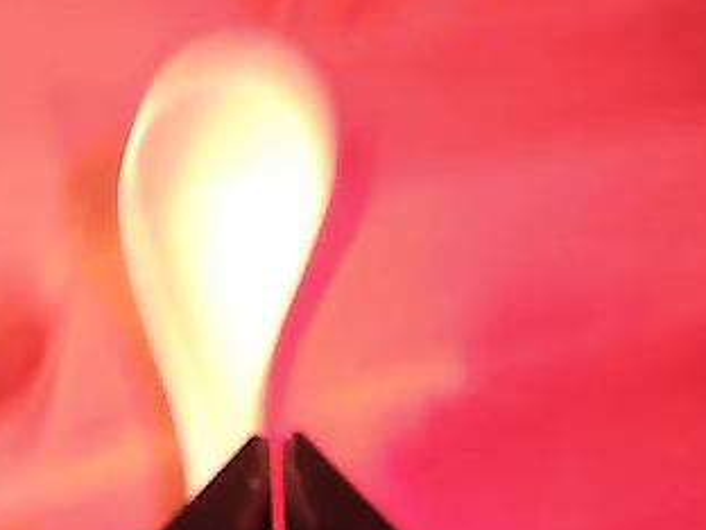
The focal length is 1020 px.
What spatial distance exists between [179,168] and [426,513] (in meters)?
0.098

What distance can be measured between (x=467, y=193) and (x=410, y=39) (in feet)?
0.159

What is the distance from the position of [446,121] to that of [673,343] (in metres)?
0.084

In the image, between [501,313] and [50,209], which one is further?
[501,313]

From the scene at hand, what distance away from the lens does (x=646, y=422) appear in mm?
270

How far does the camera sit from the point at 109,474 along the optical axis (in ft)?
0.718

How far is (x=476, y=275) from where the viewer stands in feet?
0.884

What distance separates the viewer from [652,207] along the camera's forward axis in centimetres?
29.7

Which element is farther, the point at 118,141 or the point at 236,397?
the point at 118,141

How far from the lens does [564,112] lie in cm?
30.0

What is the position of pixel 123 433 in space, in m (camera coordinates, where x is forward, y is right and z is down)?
(0.223, -0.051, 0.037)

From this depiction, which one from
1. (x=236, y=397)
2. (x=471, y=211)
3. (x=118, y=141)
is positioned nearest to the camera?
(x=236, y=397)

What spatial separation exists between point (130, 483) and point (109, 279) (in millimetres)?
47

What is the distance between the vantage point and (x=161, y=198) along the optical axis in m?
0.223

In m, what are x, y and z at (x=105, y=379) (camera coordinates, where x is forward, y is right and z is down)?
(0.226, -0.056, 0.026)

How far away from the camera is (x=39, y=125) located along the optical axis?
243 millimetres

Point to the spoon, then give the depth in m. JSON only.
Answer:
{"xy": [227, 220], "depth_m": 0.227}

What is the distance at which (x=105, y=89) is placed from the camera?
25.2 cm
